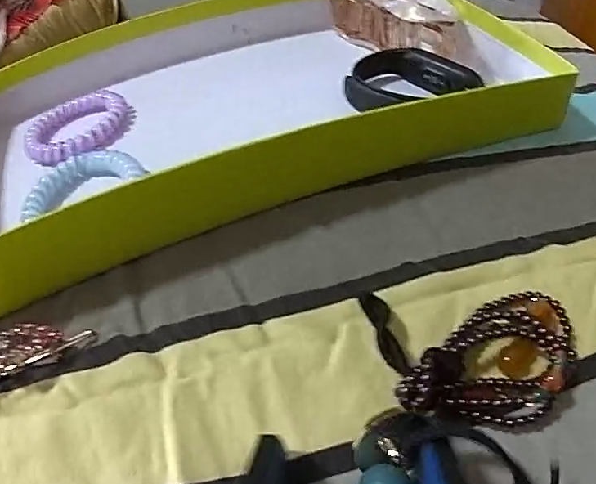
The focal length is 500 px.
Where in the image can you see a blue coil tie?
(82, 172)

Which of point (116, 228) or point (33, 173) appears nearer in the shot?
point (116, 228)

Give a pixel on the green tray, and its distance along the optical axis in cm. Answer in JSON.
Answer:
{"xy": [277, 167], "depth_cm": 17.0}

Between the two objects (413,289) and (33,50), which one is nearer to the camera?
(413,289)

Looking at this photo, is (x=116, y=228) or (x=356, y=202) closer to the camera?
(x=116, y=228)

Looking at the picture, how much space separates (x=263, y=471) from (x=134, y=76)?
0.239 meters

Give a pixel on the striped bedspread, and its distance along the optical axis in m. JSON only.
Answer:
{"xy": [32, 477], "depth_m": 0.118}

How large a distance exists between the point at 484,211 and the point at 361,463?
11.1 cm

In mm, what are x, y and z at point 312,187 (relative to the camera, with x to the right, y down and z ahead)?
(5, -20, 186)

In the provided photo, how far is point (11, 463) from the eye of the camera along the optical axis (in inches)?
4.75

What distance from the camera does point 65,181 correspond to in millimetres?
196

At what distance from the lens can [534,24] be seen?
329 mm

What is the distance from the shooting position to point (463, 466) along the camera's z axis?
0.386ft

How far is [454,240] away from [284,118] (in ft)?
0.325

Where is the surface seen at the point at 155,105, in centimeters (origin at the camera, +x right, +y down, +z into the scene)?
(-7.2, -7.0, 24.1)

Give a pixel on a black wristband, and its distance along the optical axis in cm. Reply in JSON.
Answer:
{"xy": [412, 77], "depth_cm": 24.4}

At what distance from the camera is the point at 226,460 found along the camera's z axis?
0.122 meters

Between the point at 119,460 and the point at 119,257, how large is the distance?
0.070 metres

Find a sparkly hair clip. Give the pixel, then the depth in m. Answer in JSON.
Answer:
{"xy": [11, 359], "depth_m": 0.143}

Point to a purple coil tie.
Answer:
(81,122)

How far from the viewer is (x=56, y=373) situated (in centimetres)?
14.2

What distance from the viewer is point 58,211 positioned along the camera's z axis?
0.463 ft

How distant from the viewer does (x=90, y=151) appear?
21.3 cm
